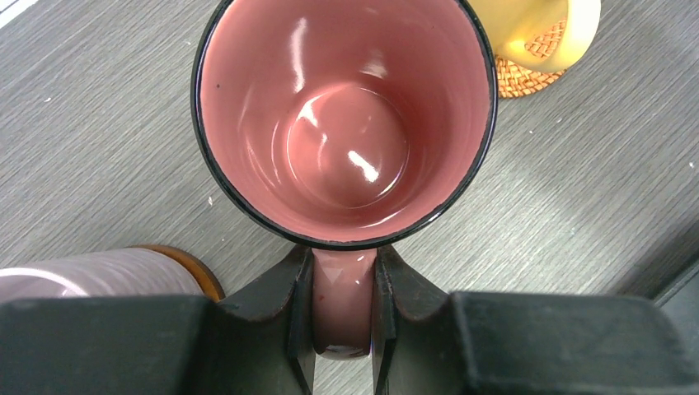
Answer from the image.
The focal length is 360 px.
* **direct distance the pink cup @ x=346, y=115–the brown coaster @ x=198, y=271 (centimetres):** 14.5
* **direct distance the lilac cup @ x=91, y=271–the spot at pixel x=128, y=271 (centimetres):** 1.8
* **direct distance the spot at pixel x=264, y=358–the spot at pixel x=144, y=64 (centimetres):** 27.6
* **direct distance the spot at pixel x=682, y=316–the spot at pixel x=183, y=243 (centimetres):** 32.6
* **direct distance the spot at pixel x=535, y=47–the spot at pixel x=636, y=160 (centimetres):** 11.0
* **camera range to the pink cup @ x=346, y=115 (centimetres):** 14.9
